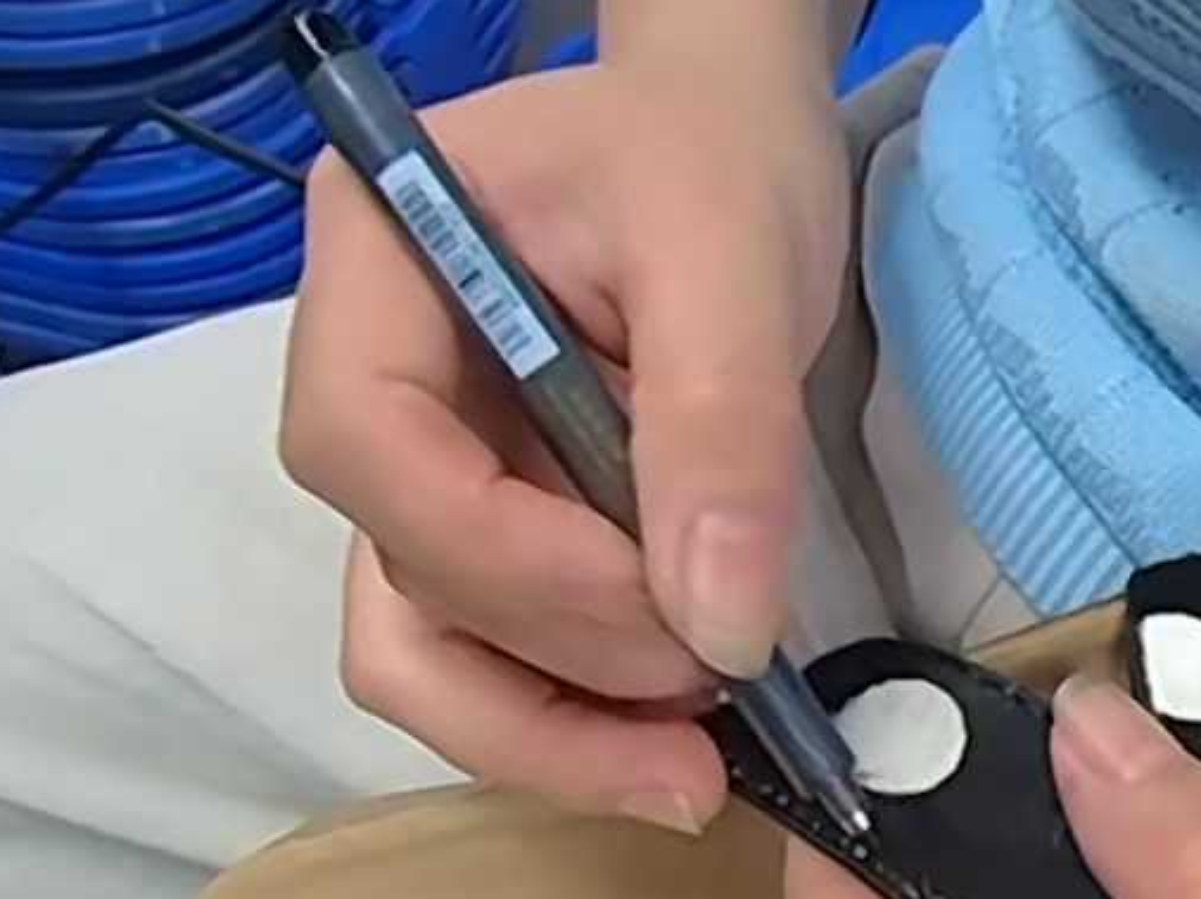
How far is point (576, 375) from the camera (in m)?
0.177
